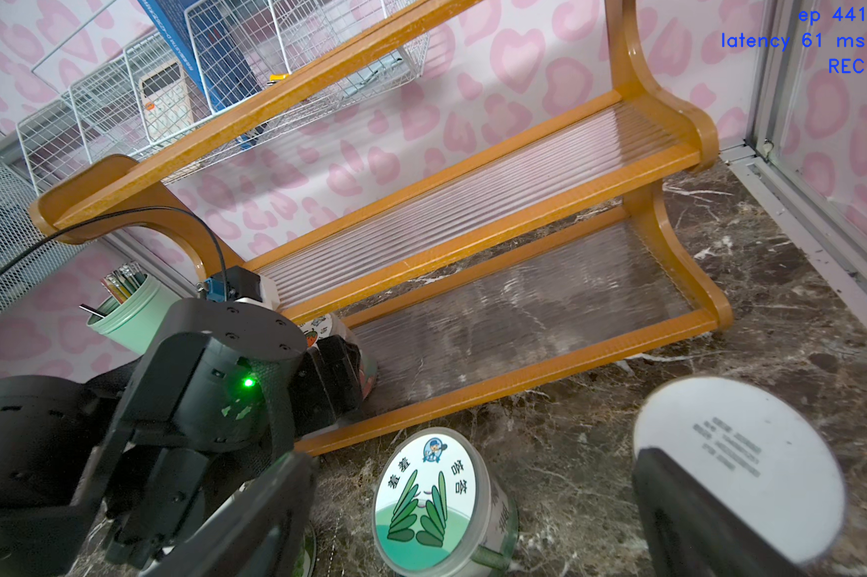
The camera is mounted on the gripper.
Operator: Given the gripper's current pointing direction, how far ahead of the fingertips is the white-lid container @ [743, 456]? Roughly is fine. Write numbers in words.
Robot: five centimetres
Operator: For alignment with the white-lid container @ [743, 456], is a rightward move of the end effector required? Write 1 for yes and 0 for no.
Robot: 1
